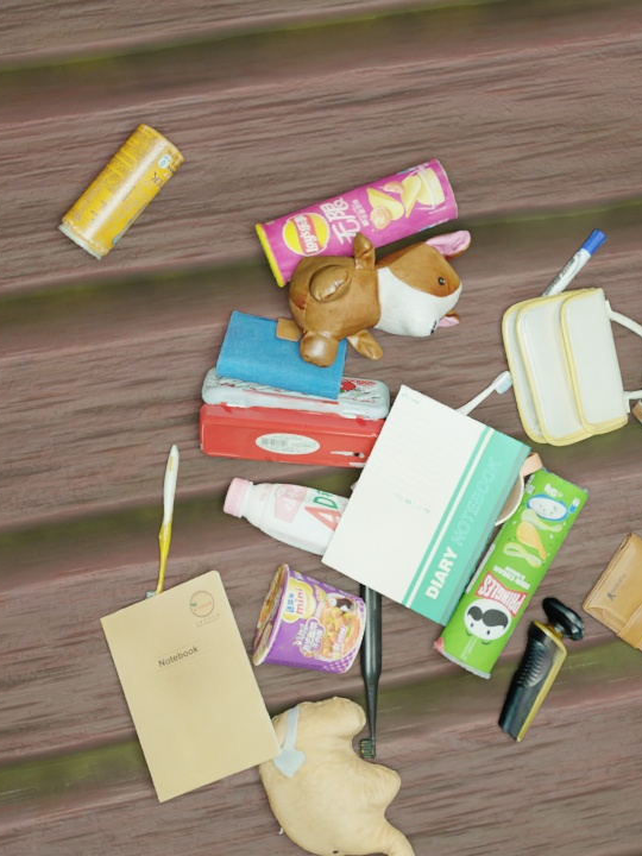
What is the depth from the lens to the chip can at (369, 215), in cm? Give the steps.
Edge pixels: (266, 256), (451, 184)
Actual size across the view ≈ 21.5 cm
Size in pixels = √((451 - 266)² + (256 - 184)²) = 199 px
Focal length ≈ 1090 px
Distance = focal length × actual size / size in pixels = 1090 × 21.5 / 199 = 117.8 cm
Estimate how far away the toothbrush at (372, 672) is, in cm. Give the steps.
Edge pixels: (371, 588), (370, 760)
Actual size across the view ≈ 19.2 cm
Size in pixels = √((371 - 370)² + (760 - 588)²) = 172 px
Distance = focal length × actual size / size in pixels = 1090 × 19.2 / 172 = 121.7 cm
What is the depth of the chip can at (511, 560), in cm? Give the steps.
Edge pixels: (561, 477), (459, 666)
Actual size across the view ≈ 23.9 cm
Size in pixels = √((561 - 459)² + (666 - 477)²) = 215 px
Distance = focal length × actual size / size in pixels = 1090 × 23.9 / 215 = 121.2 cm
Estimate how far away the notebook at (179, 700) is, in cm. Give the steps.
Edge pixels: (156, 593), (222, 779)
Actual size across the view ≈ 21.0 cm
Size in pixels = √((222 - 156)² + (779 - 593)²) = 197 px
Distance = focal length × actual size / size in pixels = 1090 × 21.0 / 197 = 116.2 cm
